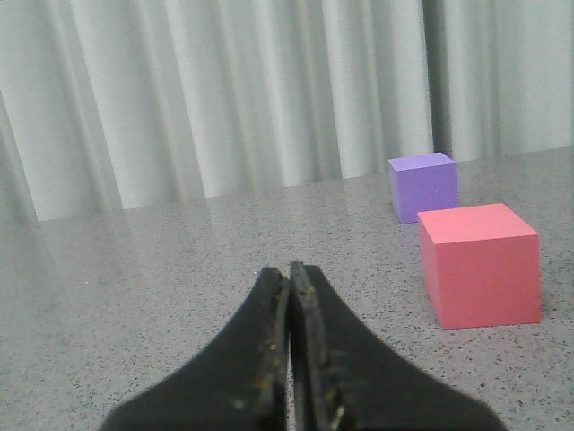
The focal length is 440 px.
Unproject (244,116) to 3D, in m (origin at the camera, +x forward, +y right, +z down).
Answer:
(0.716, -0.071, -0.129)

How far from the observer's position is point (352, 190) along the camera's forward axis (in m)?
0.633

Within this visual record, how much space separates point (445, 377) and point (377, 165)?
0.497 meters

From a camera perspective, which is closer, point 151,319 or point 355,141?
point 151,319

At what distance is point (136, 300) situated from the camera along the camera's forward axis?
404mm

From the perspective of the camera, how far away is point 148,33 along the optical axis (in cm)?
68.9

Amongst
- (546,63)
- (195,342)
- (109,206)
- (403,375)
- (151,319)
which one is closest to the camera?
(403,375)

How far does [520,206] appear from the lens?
469mm

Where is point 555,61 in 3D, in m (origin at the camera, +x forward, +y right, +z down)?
(0.643, 0.389, -0.194)

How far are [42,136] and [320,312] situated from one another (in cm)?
76.2

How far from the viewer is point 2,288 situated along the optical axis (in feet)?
1.602

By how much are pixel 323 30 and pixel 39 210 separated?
1.810 feet

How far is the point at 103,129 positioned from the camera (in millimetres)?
702

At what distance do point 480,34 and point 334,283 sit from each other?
48.5 centimetres

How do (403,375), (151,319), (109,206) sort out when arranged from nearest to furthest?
(403,375)
(151,319)
(109,206)

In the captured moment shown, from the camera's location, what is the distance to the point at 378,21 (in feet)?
2.174

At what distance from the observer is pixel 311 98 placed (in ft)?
2.307

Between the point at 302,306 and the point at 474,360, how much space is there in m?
0.205

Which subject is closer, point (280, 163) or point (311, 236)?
point (311, 236)

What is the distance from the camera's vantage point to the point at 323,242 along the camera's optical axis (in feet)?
1.520

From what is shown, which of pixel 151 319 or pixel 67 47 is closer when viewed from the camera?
pixel 151 319

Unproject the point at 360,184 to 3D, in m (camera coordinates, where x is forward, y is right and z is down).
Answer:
(0.658, 0.108, -0.017)

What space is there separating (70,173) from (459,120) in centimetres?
63.9
